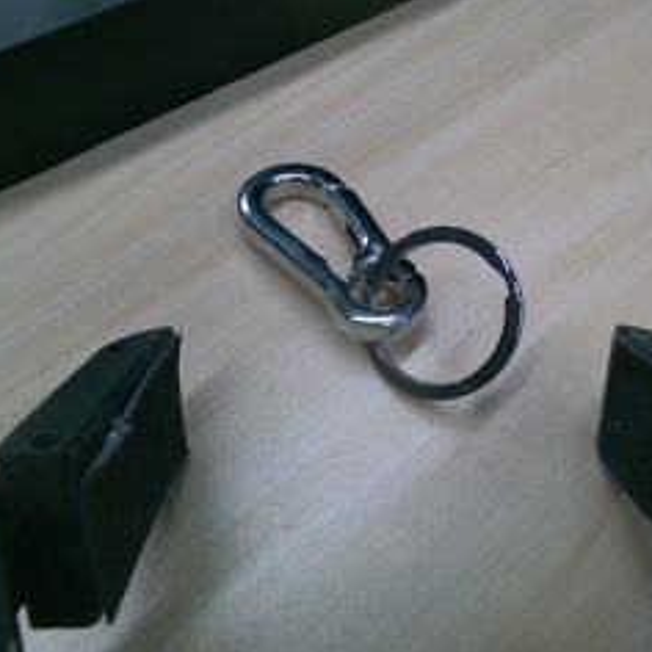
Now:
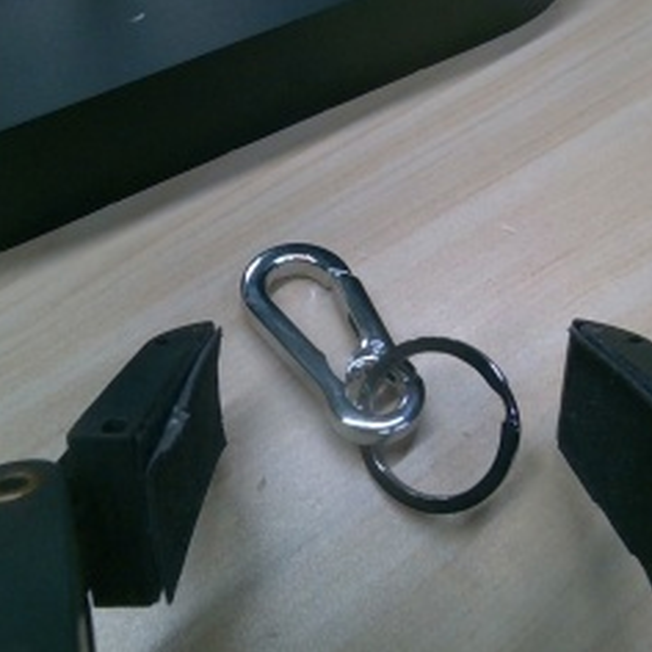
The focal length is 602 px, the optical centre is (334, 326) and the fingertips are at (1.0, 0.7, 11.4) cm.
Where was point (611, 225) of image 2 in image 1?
[598, 134]
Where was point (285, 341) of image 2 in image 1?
[286, 250]
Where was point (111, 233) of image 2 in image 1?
[105, 169]
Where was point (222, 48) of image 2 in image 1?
out of view
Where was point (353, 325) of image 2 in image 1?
[353, 236]
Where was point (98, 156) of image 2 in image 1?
[87, 88]
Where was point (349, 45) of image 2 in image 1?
out of view
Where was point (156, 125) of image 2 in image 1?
[143, 56]
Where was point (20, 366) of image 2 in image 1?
[22, 296]
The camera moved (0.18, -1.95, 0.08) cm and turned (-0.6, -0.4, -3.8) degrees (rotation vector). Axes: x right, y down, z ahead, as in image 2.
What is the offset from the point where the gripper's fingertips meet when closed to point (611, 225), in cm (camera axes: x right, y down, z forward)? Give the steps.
In image 1: (598, 134)
Lens distortion: small
Without the rotation = (598, 134) rotated by (0.6, 0.4, 3.8) degrees = (616, 145)
Disparity in y = 145 − 225 = -80 px
Pixels from centre = 145 − 326 = -181 px
Depth = (focal length × move down − pixels from centre × move ahead) ÷ disparity = (602 × (-1.95) − (-181) × 0.08) ÷ (-80) = (-1173.9 − (-14.48)) ÷ (-80) = -1159.42 ÷ (-80) = 14.5 cm
Right of the camera = (x − centre x) × depth ÷ focal length = (611 − 334) × 14.5 ÷ 602 = 6.7 cm
Down from the camera = (y − centre y) × depth ÷ focal length = (225 − 326) × 14.5 ÷ 602 = -2.4 cm
From the fingertips = (right, down, depth) − fingertips = (6.7, -2.4, 14.5) − (1.0, 0.7, 11.4) = (5.7, -3.1, 3.1) cm
If I closed now, would that point be between the fingertips? no
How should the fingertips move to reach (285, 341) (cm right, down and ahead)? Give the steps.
In image 1: (286, 250)
Lens distortion: small
Without the rotation = (286, 250) rotated by (0.6, 0.4, 3.8) degrees = (296, 241)
Disparity in y = 241 − 341 = -100 px
Pixels from centre = 241 − 326 = -85 px
Depth = (focal length × move down − pixels from centre × move ahead) ÷ disparity = (602 × (-1.95) − (-85) × 0.08) ÷ (-100) = (-1173.9 − (-6.8)) ÷ (-100) = -1167.1 ÷ (-100) = 11.7 cm
Right of the camera = (x − centre x) × depth ÷ focal length = (285 − 334) × 11.7 ÷ 602 = -1.0 cm
Down from the camera = (y − centre y) × depth ÷ focal length = (341 − 326) × 11.7 ÷ 602 = 0.3 cm
From the fingertips = (right, down, depth) − fingertips = (-1.0, 0.3, 11.7) − (1.0, 0.7, 11.4) = (-2.0, -0.4, 0.3) cm
If I closed now, would that point be between the fingertips? yes
